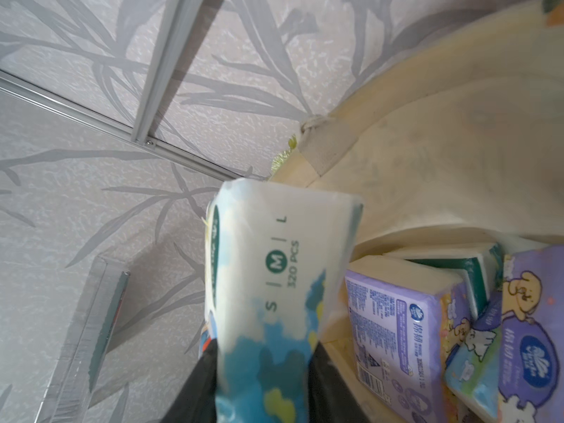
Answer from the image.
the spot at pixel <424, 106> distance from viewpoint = 0.170 metres
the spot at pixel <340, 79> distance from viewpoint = 0.352 metres
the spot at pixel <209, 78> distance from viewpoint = 0.386 metres
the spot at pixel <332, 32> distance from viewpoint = 0.288 metres
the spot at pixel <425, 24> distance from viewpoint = 0.265 metres
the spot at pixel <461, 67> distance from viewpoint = 0.142 metres
